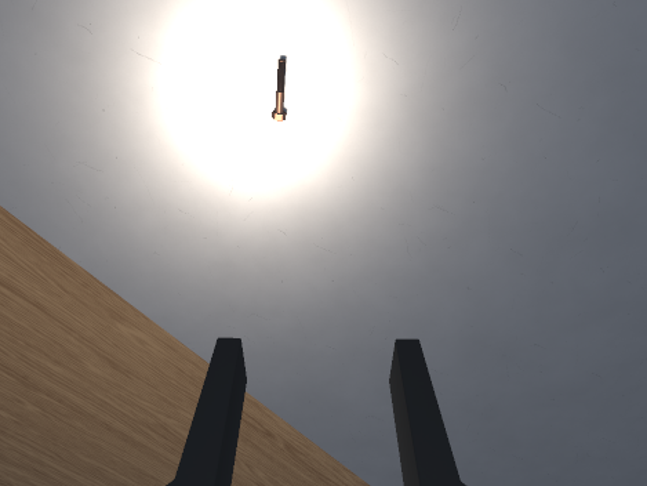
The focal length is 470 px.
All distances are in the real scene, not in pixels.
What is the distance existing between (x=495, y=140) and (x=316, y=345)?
0.267 metres

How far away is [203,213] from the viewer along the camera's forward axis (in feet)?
1.306

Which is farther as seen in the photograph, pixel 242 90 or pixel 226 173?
pixel 226 173

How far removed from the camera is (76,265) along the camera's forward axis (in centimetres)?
123.8

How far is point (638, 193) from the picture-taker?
0.383m

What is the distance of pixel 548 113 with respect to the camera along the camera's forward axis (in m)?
0.346

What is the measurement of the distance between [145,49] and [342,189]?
17.7 centimetres

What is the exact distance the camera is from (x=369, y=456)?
23.85 inches

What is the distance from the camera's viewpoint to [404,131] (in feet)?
1.165

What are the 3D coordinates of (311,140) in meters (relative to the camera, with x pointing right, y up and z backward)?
(-0.010, 0.079, -0.360)

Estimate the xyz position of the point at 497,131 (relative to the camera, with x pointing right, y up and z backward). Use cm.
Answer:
(13.1, 8.4, -35.4)

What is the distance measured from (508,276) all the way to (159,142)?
12.83 inches

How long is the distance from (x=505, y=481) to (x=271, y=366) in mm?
381

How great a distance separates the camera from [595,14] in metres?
0.309

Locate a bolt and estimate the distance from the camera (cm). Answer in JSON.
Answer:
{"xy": [279, 111], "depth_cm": 33.9}

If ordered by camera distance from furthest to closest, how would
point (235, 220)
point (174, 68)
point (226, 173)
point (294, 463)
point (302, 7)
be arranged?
point (294, 463)
point (235, 220)
point (226, 173)
point (174, 68)
point (302, 7)

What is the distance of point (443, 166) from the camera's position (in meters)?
0.371

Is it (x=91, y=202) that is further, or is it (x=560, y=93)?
(x=91, y=202)
